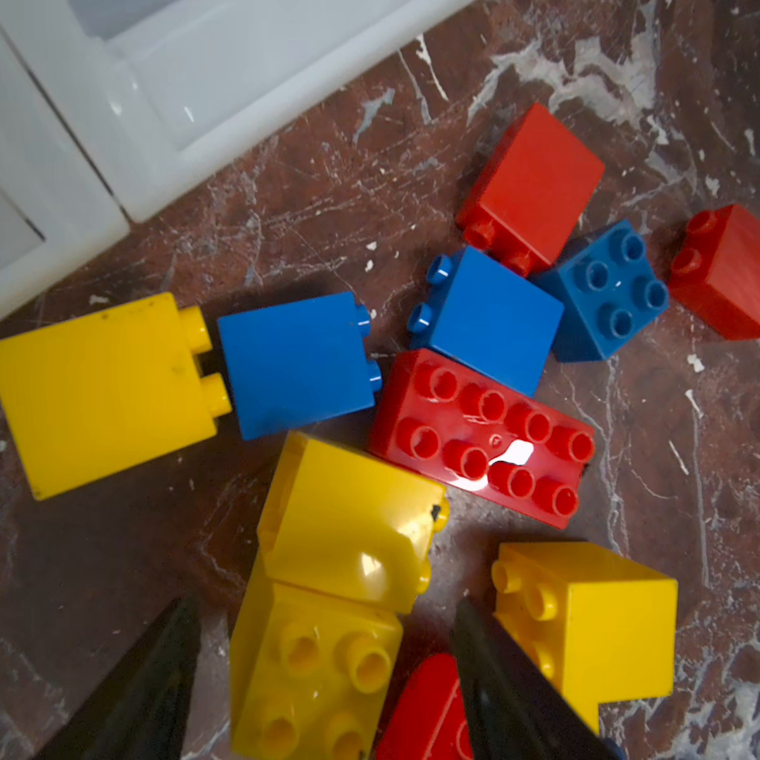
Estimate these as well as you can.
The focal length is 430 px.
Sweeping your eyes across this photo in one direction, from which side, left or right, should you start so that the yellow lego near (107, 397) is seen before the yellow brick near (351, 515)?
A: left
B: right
A
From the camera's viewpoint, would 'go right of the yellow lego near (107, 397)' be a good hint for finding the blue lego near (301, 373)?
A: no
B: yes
B
